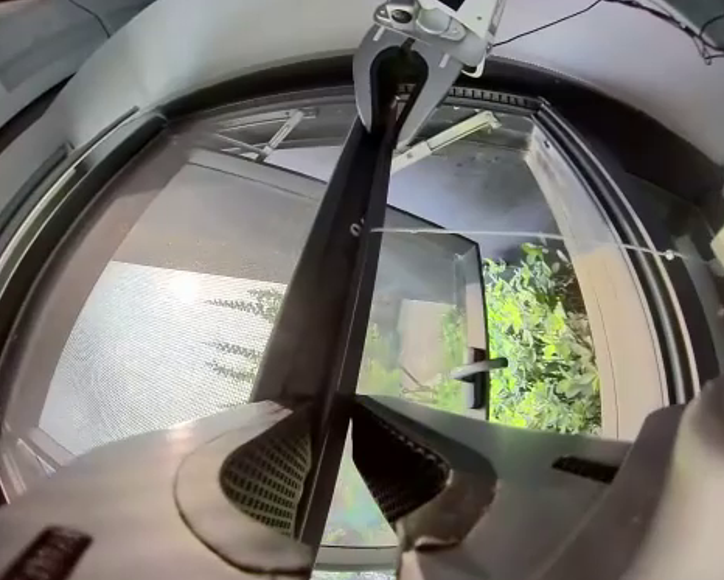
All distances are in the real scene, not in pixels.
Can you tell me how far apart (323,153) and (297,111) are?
0.111 metres

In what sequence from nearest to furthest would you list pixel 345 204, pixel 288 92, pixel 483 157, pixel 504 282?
pixel 345 204 → pixel 288 92 → pixel 483 157 → pixel 504 282

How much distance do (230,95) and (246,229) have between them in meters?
0.279

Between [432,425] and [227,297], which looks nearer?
[432,425]

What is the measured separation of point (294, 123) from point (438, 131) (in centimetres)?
27.5

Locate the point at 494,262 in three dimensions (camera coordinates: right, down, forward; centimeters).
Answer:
(44.0, -8.9, 72.9)

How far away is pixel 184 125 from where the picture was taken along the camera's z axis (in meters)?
0.365

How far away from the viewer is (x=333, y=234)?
127 mm

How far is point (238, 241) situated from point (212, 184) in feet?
0.591

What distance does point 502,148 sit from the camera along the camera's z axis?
0.388 meters

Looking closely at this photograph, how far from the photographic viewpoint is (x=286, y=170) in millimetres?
465

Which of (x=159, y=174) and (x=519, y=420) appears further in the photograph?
(x=519, y=420)

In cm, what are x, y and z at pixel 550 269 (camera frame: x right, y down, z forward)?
(42.8, -4.2, 46.2)

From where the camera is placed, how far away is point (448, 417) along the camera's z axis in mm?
79

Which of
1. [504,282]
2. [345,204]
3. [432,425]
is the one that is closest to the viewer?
[432,425]

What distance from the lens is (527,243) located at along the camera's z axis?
1.591 ft

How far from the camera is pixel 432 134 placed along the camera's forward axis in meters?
0.384

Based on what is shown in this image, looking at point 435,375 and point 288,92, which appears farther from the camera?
point 435,375

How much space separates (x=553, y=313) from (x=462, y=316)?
20.2 cm

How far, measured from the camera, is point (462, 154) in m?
0.418

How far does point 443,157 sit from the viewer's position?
1.417 feet

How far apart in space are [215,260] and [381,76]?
37.2 centimetres

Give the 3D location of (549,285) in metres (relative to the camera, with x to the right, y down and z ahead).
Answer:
(0.430, -0.008, 0.471)
